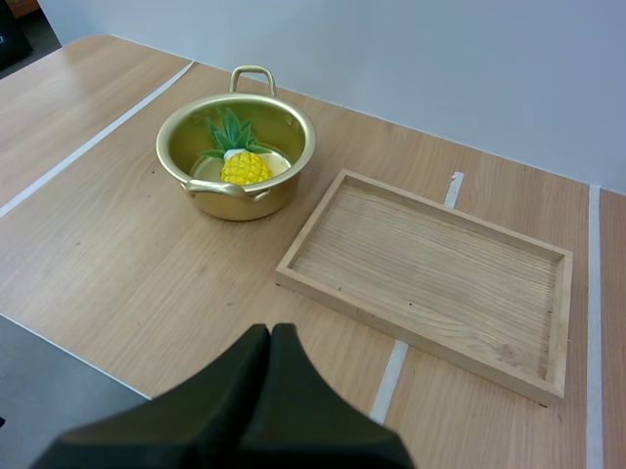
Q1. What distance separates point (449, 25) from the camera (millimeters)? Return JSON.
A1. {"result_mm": 423}

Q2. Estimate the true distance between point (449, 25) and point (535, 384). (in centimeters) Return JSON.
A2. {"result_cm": 37.8}

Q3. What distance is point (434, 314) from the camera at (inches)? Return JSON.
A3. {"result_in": 13.9}

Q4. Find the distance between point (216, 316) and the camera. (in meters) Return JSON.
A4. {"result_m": 0.352}

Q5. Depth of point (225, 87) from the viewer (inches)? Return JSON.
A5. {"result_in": 22.7}

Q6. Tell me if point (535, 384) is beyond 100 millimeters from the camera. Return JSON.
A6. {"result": true}

